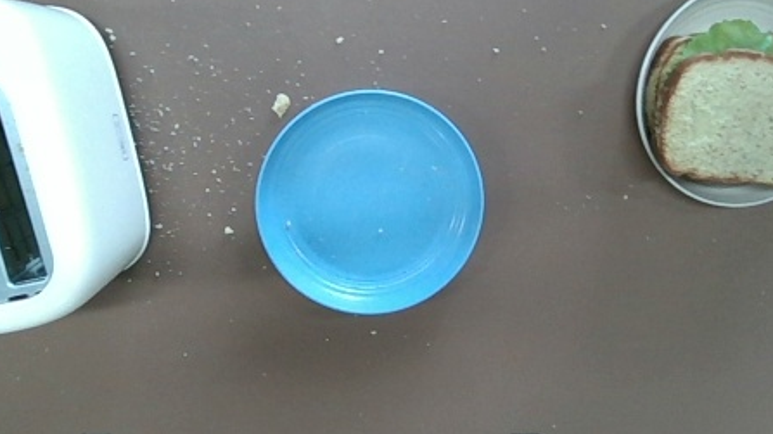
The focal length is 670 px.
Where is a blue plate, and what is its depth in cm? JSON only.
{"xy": [369, 196], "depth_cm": 59.9}
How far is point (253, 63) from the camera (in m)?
0.58
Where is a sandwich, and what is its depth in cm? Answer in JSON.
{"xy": [741, 106], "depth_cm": 54.2}
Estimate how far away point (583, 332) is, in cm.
63.9
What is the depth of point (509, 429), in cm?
65.2
